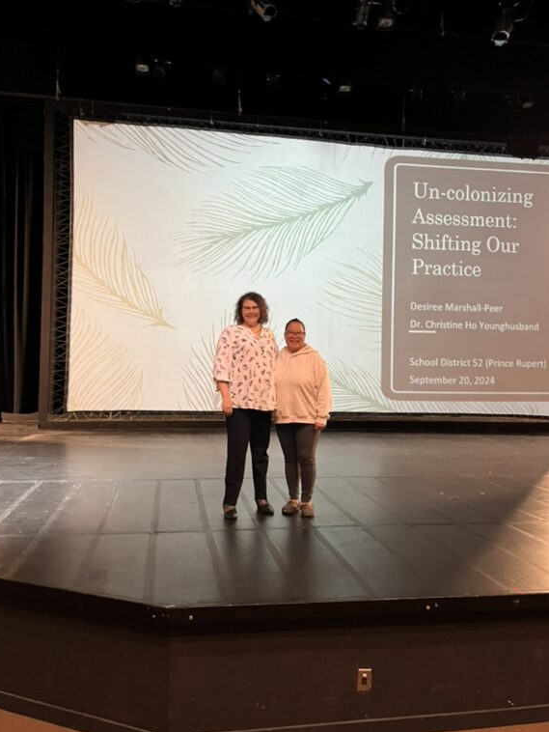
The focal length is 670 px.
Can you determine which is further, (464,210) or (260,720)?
(464,210)

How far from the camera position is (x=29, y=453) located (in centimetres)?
520

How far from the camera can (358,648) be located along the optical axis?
6.94 ft

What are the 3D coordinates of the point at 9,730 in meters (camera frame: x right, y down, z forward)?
(-0.81, 1.12, 2.06)

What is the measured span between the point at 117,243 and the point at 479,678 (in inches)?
218

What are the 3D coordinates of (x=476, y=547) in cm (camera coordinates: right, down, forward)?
(84, 76, 280)

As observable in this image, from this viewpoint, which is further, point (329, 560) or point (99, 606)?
point (329, 560)

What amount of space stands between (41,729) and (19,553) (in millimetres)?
684

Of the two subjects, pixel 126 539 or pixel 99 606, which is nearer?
pixel 99 606

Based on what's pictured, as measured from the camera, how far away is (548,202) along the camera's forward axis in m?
7.35

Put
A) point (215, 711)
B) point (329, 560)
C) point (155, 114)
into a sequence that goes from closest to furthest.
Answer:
point (215, 711) → point (329, 560) → point (155, 114)

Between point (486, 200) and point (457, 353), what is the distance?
1.68 m

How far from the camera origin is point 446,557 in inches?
104

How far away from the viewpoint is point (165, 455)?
5.25 meters

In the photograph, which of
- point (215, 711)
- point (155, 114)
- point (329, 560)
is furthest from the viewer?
point (155, 114)

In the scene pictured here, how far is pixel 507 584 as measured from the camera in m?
2.30

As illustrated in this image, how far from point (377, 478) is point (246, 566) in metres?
2.09

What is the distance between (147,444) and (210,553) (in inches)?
131

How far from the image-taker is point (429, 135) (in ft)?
23.3

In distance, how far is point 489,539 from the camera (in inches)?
116

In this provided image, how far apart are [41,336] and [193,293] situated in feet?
5.25

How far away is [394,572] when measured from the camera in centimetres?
244

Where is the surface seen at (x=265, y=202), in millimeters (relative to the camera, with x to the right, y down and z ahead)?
(-88, -1670, 6895)
